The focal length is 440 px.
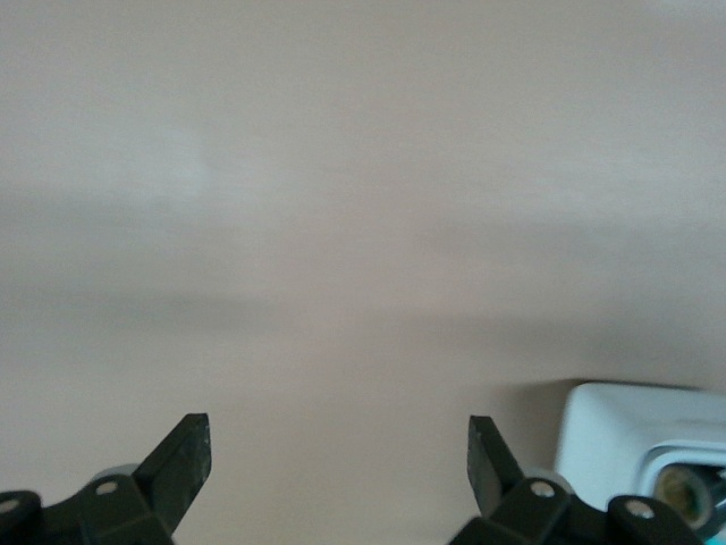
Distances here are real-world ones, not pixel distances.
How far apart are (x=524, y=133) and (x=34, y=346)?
0.473 m

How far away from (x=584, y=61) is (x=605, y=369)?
26.1cm

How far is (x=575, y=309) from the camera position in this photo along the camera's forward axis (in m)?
0.382

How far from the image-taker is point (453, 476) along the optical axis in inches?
16.23

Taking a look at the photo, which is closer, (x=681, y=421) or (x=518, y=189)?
(x=681, y=421)

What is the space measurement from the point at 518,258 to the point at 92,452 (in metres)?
0.436

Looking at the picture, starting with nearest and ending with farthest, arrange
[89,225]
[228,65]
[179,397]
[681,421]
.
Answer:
[681,421] < [228,65] < [89,225] < [179,397]

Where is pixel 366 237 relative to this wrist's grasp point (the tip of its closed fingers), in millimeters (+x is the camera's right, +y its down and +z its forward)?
(11, -96, 212)

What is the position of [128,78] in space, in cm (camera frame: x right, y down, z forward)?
(-19.6, -16.3, 35.9)

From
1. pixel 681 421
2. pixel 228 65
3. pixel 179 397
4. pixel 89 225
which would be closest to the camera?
pixel 681 421

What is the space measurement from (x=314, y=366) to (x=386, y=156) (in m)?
0.194

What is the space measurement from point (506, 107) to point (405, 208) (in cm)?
11.5

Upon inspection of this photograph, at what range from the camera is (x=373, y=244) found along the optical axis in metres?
0.377

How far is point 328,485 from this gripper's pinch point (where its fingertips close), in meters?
0.288

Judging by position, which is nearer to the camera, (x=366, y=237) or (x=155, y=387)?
(x=366, y=237)

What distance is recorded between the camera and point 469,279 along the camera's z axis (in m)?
0.380

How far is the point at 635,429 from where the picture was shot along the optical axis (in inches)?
11.89

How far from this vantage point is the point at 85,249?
38.4 centimetres

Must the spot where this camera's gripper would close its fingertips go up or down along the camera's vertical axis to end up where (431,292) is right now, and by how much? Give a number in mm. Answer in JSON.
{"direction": "up", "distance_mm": 49}

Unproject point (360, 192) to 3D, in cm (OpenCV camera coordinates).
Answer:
(-0.5, -7.1, 37.0)

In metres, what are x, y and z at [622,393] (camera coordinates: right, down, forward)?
(0.212, 0.096, 0.362)

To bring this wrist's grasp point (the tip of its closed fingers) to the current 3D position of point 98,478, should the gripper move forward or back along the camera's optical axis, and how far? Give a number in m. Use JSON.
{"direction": "back", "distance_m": 0.057}

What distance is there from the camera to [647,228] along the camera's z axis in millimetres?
369

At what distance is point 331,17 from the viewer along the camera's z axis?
0.347 m

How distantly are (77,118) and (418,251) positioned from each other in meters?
0.307

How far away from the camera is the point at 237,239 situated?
379 millimetres
